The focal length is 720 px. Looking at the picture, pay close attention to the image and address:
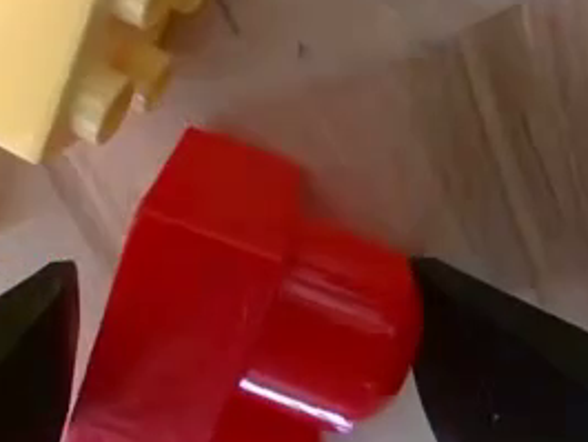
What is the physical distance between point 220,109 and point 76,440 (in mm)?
51

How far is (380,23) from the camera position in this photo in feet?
0.330

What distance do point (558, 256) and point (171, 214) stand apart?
2.21 inches

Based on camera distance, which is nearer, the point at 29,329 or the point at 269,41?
the point at 29,329

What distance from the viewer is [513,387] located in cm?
8.5

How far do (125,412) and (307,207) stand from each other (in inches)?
1.61

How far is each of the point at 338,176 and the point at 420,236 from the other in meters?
0.015

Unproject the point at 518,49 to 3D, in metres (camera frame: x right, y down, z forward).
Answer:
(0.029, -0.023, 0.099)

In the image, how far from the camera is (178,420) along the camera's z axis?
9.2 centimetres

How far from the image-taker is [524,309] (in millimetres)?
92

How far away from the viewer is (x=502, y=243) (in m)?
0.109

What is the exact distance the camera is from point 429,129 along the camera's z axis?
10.5cm

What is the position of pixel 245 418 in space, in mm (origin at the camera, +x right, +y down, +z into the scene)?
(-7, 27, 102)

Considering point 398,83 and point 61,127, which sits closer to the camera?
point 61,127

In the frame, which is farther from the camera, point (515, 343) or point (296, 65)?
point (296, 65)

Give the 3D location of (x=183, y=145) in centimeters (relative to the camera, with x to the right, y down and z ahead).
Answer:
(-1.6, -1.1, 10.3)

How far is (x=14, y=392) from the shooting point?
0.074m

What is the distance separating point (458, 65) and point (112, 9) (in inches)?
1.92

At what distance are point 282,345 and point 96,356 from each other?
24 mm

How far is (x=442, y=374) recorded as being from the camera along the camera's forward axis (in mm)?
100

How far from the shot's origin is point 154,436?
0.304ft
